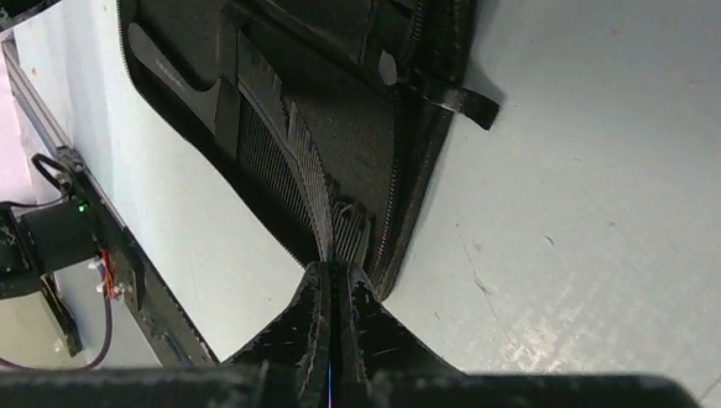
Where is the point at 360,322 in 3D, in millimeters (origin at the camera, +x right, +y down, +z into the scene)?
(0, 21, 97)

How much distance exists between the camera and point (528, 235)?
158mm

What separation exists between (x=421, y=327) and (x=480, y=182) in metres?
0.070

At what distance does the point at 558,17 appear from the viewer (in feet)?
0.431

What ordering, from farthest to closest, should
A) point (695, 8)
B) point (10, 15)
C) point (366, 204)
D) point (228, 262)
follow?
point (228, 262), point (10, 15), point (366, 204), point (695, 8)

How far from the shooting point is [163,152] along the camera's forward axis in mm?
354

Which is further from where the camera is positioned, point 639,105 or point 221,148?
point 221,148

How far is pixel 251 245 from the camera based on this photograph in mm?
296

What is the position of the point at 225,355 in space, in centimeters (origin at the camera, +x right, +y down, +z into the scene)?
(-9.9, 11.1, 38.5)

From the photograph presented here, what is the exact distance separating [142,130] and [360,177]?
0.241m

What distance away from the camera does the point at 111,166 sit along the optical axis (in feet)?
1.484

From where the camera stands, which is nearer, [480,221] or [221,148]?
[480,221]

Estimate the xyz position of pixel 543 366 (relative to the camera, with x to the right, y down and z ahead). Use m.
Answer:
(0.057, 0.051, 0.168)

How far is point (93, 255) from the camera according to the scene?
0.517m

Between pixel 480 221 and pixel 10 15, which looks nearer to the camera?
pixel 480 221

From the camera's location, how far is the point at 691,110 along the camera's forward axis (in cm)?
11.6

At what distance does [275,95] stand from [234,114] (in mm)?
34

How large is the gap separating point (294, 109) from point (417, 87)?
0.065 metres

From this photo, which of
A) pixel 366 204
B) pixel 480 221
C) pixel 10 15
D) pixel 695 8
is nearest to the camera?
pixel 695 8

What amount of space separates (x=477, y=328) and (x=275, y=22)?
135 millimetres

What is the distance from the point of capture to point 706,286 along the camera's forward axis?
4.92 inches

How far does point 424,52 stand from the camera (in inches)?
5.96

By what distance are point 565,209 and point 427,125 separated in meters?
0.047
